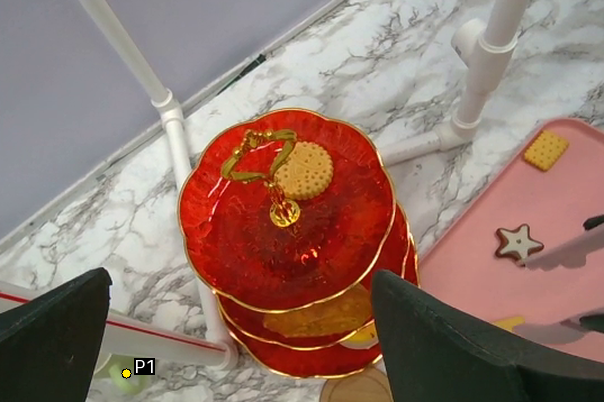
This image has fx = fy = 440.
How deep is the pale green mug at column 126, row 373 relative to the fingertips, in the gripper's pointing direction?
4.1 inches

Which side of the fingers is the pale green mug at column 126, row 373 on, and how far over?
left by 5.5 inches

